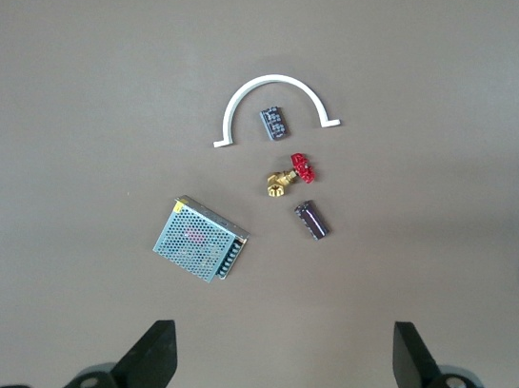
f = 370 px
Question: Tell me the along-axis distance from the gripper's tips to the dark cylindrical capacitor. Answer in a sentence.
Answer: Only counting the approach direction, the dark cylindrical capacitor is forward of the fingertip plane by 0.431 m.

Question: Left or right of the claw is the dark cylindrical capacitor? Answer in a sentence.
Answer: To reach the dark cylindrical capacitor, the hand has to go right.

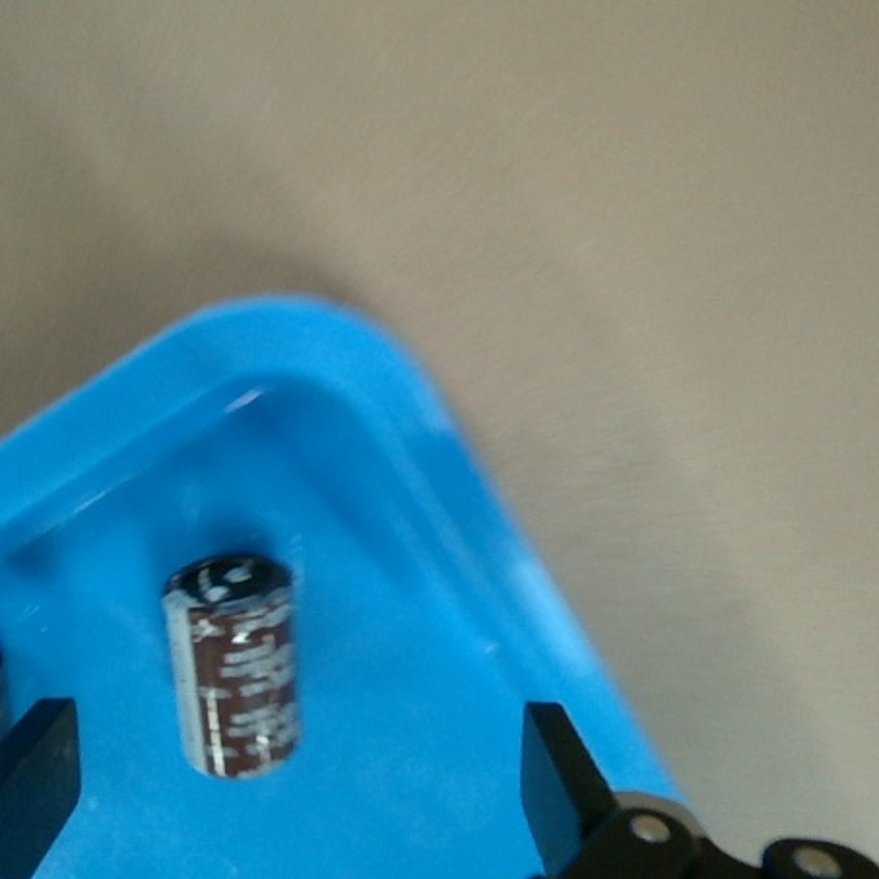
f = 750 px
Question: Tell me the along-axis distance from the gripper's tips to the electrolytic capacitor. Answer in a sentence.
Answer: Only counting the approach direction, the electrolytic capacitor is forward of the fingertip plane by 0.008 m.

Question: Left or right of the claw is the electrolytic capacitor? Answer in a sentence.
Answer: To reach the electrolytic capacitor, the hand has to go left.

